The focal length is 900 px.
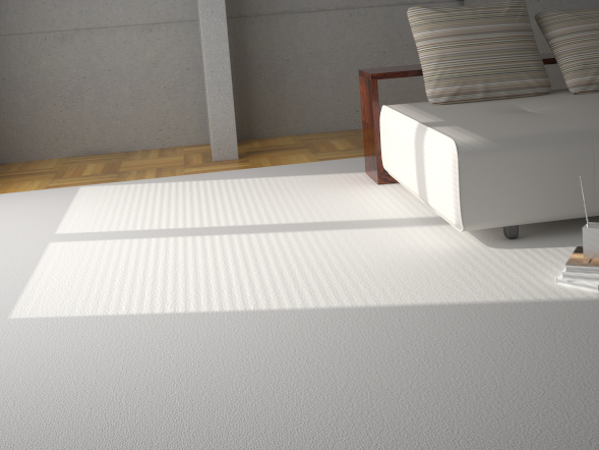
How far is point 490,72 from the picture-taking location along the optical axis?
5.37 meters

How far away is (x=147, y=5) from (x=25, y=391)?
5122mm

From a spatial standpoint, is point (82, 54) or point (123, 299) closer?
point (123, 299)

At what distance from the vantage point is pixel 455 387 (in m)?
2.87

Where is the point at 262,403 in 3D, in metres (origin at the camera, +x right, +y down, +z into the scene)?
(-0.11, 0.55, 2.88)

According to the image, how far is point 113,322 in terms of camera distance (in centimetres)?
370

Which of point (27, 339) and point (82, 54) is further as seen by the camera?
point (82, 54)

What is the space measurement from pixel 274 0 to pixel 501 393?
558 cm

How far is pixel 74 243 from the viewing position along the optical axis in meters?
4.95

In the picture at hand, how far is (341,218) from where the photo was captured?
5.02m

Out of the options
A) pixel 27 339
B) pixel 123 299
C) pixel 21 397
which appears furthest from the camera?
pixel 123 299

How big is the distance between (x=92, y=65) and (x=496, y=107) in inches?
155

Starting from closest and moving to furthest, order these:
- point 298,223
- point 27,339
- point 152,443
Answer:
point 152,443 → point 27,339 → point 298,223

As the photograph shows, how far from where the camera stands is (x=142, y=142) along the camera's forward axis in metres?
7.90

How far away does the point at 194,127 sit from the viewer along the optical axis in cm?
792

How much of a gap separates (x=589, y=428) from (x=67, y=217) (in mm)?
3805

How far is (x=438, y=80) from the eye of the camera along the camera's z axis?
17.6 ft

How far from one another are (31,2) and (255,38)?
192cm

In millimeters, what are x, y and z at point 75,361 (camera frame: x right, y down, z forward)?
(-800, 482, 3335)

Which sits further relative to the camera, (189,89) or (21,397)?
(189,89)

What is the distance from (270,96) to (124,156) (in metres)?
1.37

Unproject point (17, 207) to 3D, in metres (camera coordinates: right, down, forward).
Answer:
(-1.85, -0.12, 5.99)

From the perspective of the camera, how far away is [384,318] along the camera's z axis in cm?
349
